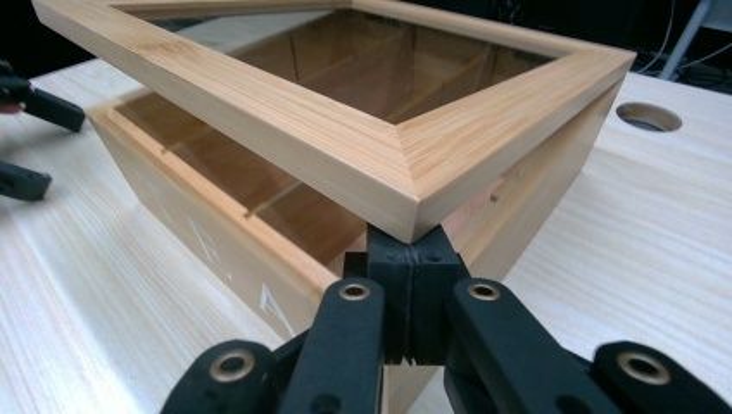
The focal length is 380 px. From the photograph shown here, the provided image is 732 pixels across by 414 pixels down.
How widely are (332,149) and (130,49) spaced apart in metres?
0.13

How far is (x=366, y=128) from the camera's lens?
97mm

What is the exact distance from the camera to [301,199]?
0.557 feet

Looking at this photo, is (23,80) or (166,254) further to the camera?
(23,80)

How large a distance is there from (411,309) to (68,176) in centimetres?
32.6

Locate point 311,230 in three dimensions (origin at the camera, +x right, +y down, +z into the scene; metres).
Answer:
(-0.027, 0.012, 0.186)

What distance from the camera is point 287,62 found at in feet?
0.96

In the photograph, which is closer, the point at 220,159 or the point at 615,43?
the point at 220,159

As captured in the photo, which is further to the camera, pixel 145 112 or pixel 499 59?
pixel 499 59

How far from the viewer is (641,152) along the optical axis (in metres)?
0.29

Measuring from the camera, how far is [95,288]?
0.21 meters

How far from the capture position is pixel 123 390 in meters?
0.17

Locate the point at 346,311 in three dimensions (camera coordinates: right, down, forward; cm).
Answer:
(-0.3, 1.8, 6.5)

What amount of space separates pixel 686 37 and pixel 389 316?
1.95 m

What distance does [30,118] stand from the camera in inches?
14.11

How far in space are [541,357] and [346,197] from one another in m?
0.05

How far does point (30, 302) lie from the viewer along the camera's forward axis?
0.690 feet

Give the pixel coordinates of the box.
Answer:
[199, 228]
